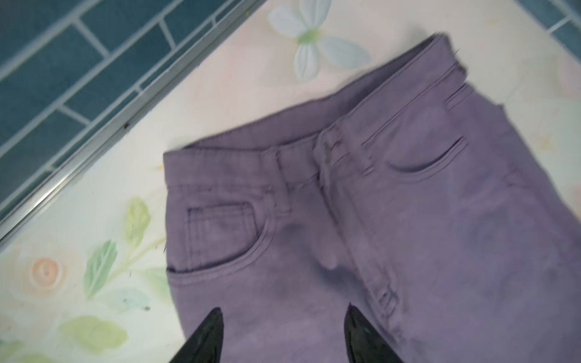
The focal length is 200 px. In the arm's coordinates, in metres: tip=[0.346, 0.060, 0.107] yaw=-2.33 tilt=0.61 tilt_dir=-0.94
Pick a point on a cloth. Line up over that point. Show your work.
Cloth: at (377, 220)
Spot straight below the gripper: (268, 271)
Error right in the image ≈ 0.107 m
Error up in the image ≈ 0.042 m
Image right, in the arm's axes = (cos(yaw), sin(yaw)) = (cos(-2.33), sin(-2.33)) = (-0.688, -0.725)
Image up, in the arm's axes = (-sin(yaw), cos(yaw)) = (0.725, -0.688)
Move = error right · image right + error up · image up = 0.107 · (-0.688, -0.725) + 0.042 · (0.725, -0.688) = (-0.043, -0.106) m
New position = tip + move = (0.346, 0.060) + (-0.043, -0.106) = (0.303, -0.046) m
Length of the move = √((-0.043)² + (-0.106)²) = 0.114 m
Lined up before the move (within 0.02 m)? 0.114 ≥ 0.02, so no
